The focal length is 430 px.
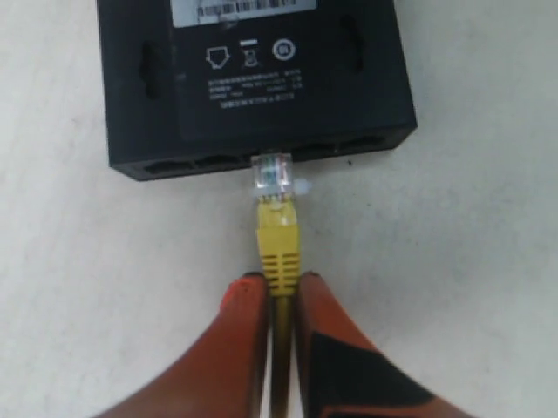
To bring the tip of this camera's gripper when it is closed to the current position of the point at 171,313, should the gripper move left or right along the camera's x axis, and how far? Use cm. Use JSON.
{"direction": "left", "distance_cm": 3.3}

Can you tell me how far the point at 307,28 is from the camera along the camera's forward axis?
4.50 inches

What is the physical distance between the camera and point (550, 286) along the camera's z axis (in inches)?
5.05

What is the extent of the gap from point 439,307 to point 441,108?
2.43 inches

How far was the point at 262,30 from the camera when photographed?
0.115m

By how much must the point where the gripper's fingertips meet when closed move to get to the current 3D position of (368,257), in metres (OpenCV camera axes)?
(0.026, -0.011, 0.010)

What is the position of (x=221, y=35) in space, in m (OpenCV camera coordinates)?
(-0.015, -0.041, 0.115)

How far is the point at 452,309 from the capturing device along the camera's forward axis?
127 millimetres

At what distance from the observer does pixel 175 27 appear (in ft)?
0.379

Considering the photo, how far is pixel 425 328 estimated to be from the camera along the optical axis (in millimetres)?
127

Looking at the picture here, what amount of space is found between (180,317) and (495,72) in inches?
4.90

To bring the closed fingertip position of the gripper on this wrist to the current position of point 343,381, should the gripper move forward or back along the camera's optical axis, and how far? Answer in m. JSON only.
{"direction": "back", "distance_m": 0.051}

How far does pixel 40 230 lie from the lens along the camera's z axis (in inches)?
5.23

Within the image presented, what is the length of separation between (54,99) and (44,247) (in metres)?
0.047

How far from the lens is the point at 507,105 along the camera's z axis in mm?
137

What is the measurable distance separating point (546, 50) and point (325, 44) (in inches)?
3.10

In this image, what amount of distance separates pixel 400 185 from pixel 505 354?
57mm

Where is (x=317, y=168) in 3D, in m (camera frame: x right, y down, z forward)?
(0.013, -0.007, 0.135)

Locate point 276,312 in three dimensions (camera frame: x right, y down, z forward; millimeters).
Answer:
(0, 32, 112)

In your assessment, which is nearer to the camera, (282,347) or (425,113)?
(282,347)

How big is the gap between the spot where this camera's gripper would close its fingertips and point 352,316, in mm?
23

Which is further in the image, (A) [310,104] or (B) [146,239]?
(B) [146,239]

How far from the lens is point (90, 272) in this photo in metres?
0.131
